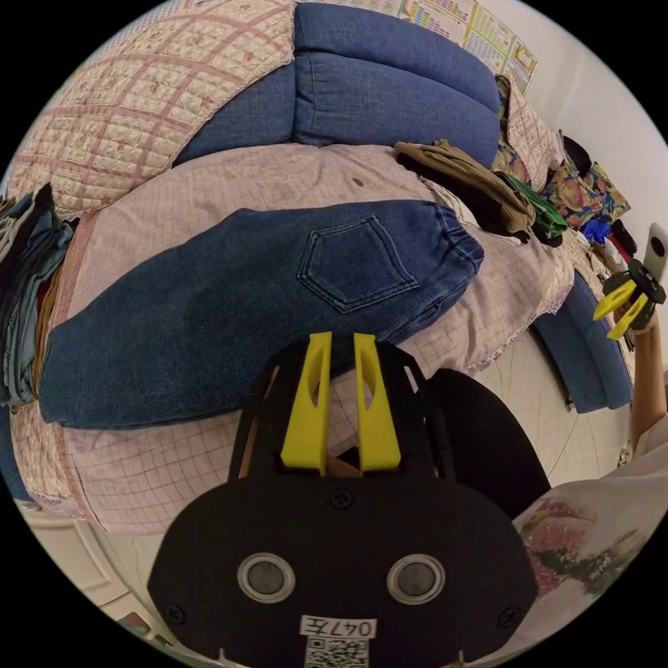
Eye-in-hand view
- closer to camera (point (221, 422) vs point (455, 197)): point (221, 422)
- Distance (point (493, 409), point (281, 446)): 10.7 in
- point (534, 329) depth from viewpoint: 45.5 in
